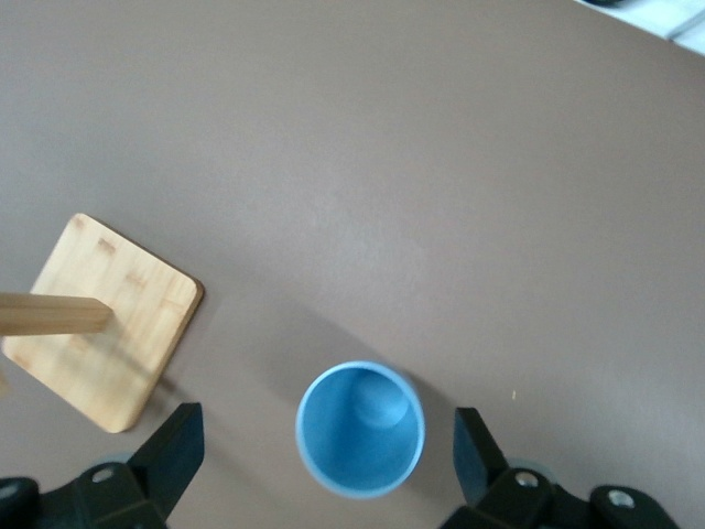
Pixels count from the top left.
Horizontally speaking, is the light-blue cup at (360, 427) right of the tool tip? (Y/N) Y.
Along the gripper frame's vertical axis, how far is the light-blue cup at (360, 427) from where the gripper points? Down: 3.4 inches.
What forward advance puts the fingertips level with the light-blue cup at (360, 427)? 7.2 inches.
